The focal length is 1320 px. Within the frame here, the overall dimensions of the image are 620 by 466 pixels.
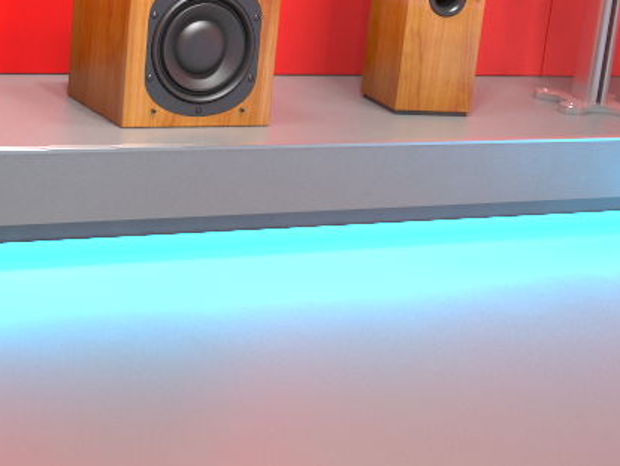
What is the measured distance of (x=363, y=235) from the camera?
3.14 meters

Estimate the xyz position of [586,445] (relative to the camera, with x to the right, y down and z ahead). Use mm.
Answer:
(428, 331, 2125)

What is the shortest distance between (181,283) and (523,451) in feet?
2.80

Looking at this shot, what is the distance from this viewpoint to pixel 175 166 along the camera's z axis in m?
2.71

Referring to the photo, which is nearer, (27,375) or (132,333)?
(27,375)

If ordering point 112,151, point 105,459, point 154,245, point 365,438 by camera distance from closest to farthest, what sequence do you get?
1. point 105,459
2. point 365,438
3. point 112,151
4. point 154,245

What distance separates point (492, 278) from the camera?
9.57 feet

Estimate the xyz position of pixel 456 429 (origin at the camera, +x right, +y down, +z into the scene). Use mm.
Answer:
(228, 308, 2126)

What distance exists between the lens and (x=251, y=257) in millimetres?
2872

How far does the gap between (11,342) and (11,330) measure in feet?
0.19

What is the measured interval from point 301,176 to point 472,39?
697mm

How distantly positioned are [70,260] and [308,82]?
44.3 inches

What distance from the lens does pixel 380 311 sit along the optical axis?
2627mm

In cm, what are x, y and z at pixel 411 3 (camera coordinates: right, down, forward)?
(24, -55, 321)

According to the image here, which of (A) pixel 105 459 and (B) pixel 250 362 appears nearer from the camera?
(A) pixel 105 459

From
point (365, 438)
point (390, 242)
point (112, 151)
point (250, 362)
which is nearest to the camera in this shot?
point (365, 438)

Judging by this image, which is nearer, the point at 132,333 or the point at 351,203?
the point at 132,333

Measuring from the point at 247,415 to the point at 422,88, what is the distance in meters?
1.42

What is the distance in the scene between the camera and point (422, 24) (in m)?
3.24

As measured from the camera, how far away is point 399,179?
9.85 ft

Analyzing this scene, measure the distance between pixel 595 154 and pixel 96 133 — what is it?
125cm

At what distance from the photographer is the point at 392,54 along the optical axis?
3300 mm

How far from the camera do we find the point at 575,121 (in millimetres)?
3446
